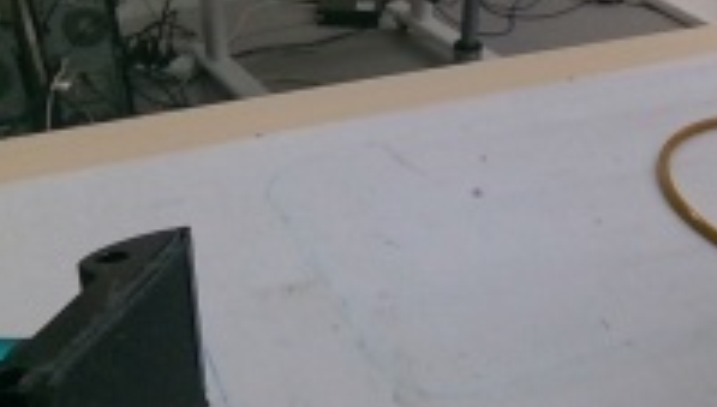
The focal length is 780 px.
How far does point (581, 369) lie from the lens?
0.921 ft

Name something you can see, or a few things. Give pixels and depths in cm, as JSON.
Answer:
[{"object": "bare mat", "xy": [459, 347], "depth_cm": 29.2}]

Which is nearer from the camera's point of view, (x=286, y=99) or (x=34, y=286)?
(x=34, y=286)

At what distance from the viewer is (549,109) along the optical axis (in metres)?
0.45

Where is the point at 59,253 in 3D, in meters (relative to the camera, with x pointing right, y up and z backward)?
(-0.128, -0.022, -0.346)

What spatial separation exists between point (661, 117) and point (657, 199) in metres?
0.09

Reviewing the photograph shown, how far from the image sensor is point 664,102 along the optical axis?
45.9 centimetres

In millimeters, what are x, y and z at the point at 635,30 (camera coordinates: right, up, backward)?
(825, 512, -2287)

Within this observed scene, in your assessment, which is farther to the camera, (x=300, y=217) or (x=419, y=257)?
(x=300, y=217)

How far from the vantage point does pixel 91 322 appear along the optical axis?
7.8cm

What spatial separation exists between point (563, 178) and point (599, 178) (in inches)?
0.73

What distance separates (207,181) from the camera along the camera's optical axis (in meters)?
0.39

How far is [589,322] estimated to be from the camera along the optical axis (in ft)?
0.99

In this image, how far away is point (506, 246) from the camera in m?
0.34

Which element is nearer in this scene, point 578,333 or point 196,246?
point 578,333

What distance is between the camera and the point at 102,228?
1.184ft

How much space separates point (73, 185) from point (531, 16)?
7.183 feet

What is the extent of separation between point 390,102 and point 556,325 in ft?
0.72
